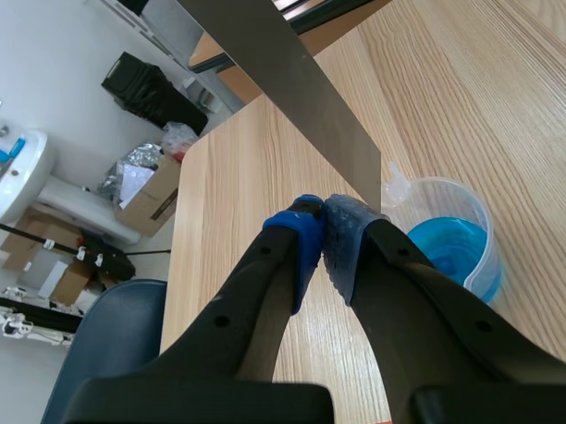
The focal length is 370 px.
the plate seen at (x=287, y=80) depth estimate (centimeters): 14.2
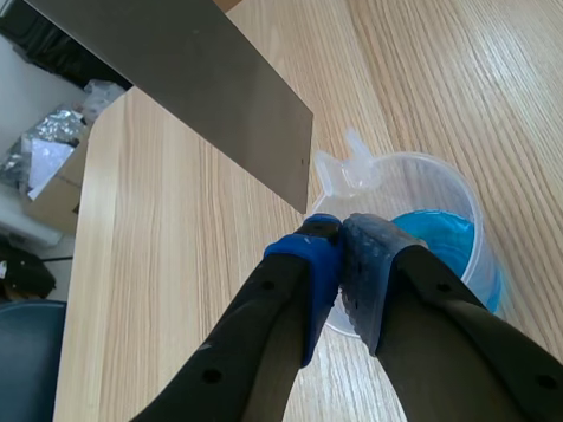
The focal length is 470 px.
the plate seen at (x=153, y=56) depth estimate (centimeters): 11.6
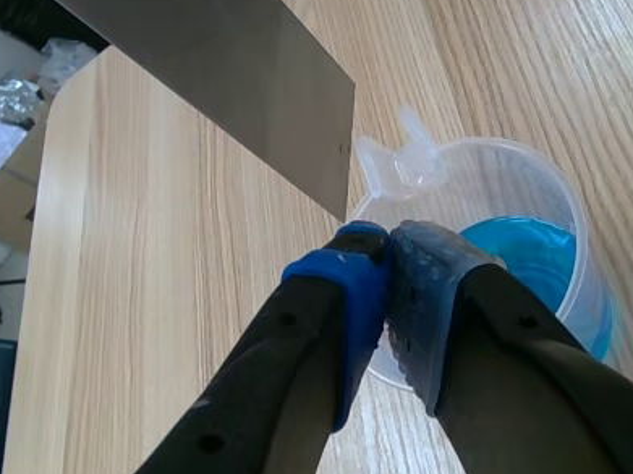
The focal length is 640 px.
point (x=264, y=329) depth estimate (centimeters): 9.1
